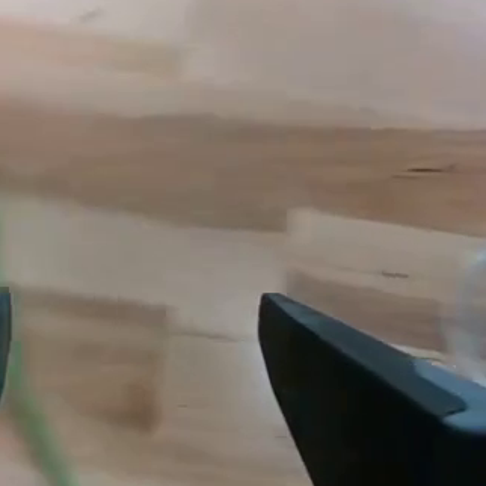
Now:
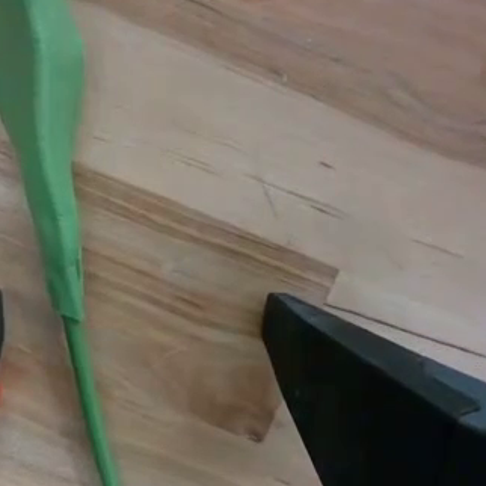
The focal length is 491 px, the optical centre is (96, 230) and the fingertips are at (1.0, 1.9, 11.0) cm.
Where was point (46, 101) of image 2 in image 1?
out of view
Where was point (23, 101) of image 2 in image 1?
out of view
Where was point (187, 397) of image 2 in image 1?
[100, 410]
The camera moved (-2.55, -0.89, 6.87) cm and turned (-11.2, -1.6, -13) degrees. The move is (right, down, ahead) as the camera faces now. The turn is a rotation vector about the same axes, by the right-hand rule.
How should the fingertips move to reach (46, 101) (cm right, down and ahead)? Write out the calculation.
Match in image 1: out of view, so can't triangulate
Estimated depth ≈ 9.3 cm
Right of the camera = (x - centre x) · depth / focal length = (46 - 96) · 9.3 / 491 = -0.9 cm
Down from the camera = (y - centre y) · depth / focal length = (101 - 230) · 9.3 / 491 = -2.4 cm
Offset = (right, down, depth) - fingertips = (-0.9, -2.4, 9.3) - (1.0, 1.9, 11.0) = (-1.9, -4.3, -1.7) cm
If I closed now, would that point be between the fingertips? no
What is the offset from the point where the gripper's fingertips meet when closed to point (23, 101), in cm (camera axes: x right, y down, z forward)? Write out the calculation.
Match in image 1: out of view, so can't triangulate
Estimated depth ≈ 9.5 cm
Right of the camera = (x - centre x) · depth / focal length = (23 - 96) · 9.5 / 491 = -1.4 cm
Down from the camera = (y - centre y) · depth / focal length = (101 - 230) · 9.5 / 491 = -2.5 cm
Offset = (right, down, depth) - fingertips = (-1.4, -2.5, 9.5) - (1.0, 1.9, 11.0) = (-2.4, -4.4, -1.5) cm
If I closed now, would that point be between the fingertips? no
